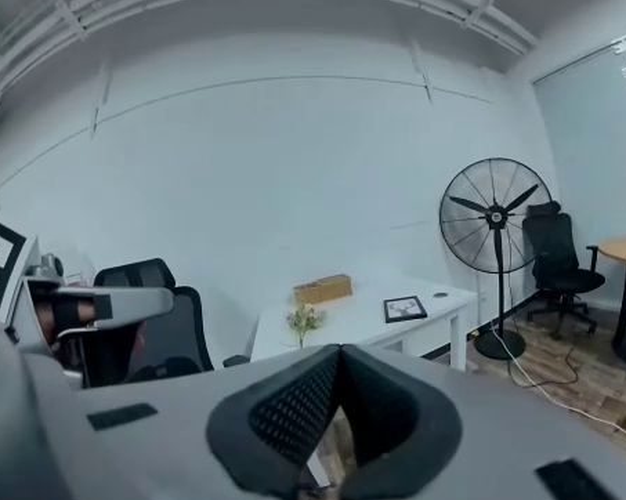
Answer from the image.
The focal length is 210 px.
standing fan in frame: Yes.
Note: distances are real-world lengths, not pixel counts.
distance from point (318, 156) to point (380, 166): 15.5 in.
